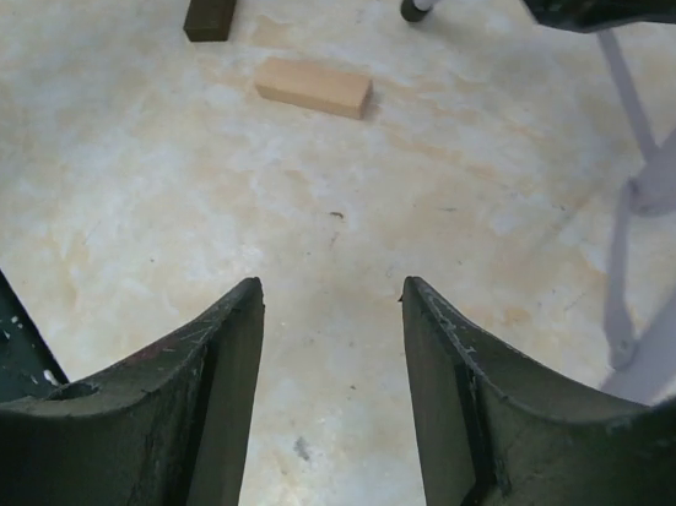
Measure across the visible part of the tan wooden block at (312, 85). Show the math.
Actual size: about 3.0 cm
Endpoints: (307, 108), (317, 65)
Size in pixels = sqrt((317 - 307)^2 + (108 - 65)^2) = 44 px
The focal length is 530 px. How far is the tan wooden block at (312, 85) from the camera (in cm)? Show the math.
Distance from the camera = focal length * actual size / size in pixels = 530 * 3.0 / 44 = 36.1 cm
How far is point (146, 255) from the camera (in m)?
0.330
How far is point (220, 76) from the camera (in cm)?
38.0
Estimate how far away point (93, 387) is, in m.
0.075
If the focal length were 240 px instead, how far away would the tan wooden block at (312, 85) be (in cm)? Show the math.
Distance from the camera = focal length * actual size / size in pixels = 240 * 3.0 / 44 = 16.4 cm
